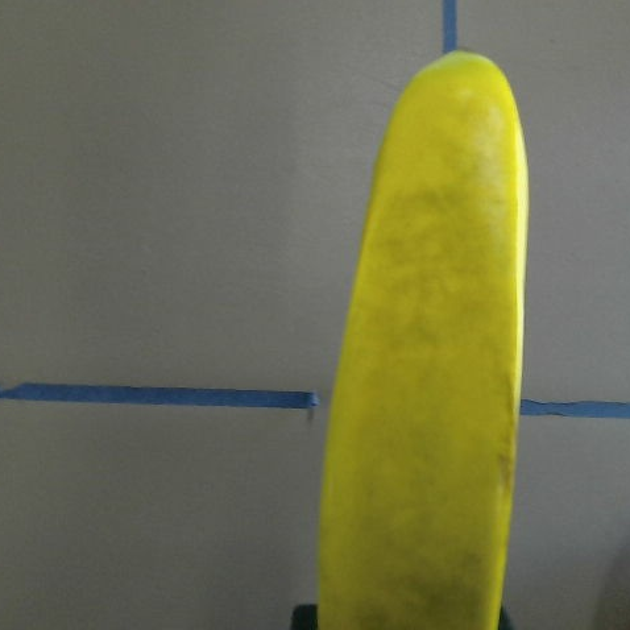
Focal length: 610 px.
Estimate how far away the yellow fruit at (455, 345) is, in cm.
11.9
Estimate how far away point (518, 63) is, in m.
0.435
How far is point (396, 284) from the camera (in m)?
0.117
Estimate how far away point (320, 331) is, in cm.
37.5
